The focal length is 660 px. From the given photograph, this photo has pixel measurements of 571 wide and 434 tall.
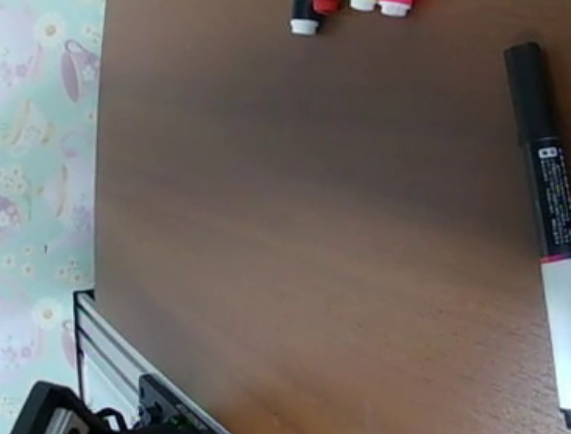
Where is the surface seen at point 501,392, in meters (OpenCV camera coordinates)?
(0.089, 0.075, 0.262)

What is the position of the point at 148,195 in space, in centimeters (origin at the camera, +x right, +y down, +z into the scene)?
(-11.5, -1.6, 54.7)

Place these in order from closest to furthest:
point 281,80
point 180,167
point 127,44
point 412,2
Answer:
point 412,2 → point 281,80 → point 180,167 → point 127,44

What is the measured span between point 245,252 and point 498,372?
20.2 cm

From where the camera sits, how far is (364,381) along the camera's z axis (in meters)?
0.334

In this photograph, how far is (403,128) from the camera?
0.300 m

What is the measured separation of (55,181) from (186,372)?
1.006 ft

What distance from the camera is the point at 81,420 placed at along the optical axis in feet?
0.538

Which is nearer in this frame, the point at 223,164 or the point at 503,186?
the point at 503,186

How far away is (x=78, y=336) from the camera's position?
75.2cm

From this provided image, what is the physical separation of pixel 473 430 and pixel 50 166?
56.6cm

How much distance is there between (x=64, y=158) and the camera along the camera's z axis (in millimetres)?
707

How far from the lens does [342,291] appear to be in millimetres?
344

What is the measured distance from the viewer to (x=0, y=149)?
66.3 cm

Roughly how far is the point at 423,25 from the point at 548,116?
84 millimetres

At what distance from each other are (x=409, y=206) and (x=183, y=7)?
0.277 meters

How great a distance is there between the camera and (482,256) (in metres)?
0.266

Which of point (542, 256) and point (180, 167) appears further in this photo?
point (180, 167)

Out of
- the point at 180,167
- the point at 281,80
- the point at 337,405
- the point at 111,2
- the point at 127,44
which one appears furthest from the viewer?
the point at 111,2

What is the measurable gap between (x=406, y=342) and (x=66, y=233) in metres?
0.519

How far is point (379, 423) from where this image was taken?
1.068 feet

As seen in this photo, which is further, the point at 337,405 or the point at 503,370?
the point at 337,405

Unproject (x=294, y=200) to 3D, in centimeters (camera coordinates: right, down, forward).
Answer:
(0.5, -0.9, 37.5)
